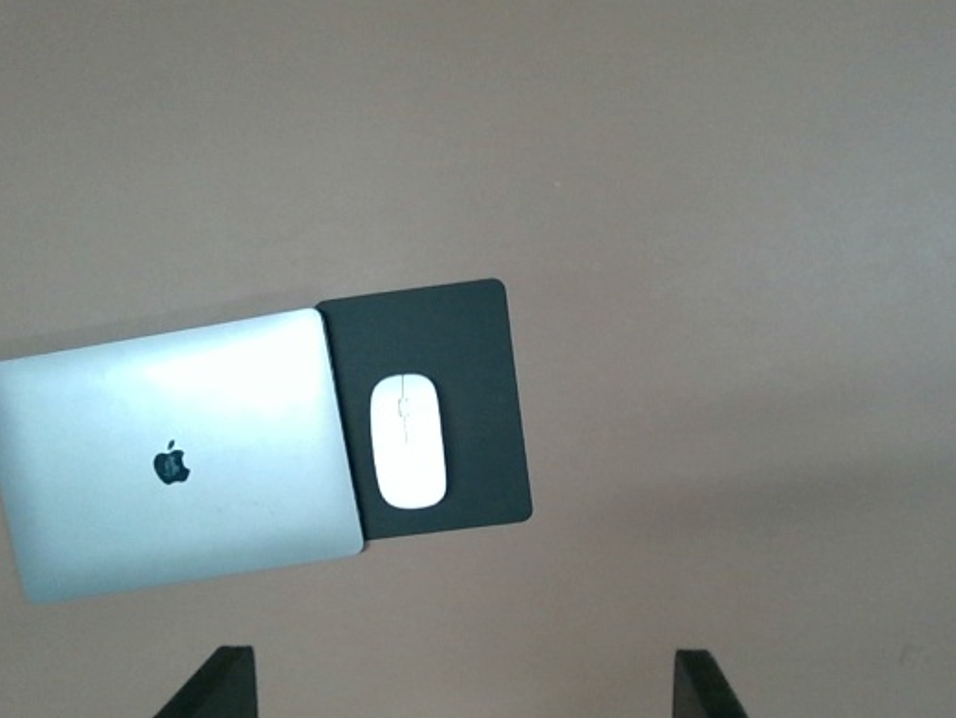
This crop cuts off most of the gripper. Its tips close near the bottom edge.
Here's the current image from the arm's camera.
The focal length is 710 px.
Should the hand be moved left or right to match up with the white mouse?
Answer: left
Is the white mouse higher or lower than the gripper's aim point in the wrist camera, and by what distance? Report lengths in centimeters.
Answer: up by 0.7
how much further forward from the gripper tips to the white mouse
Report lengths in centimeters. Number only.
Answer: 42.6
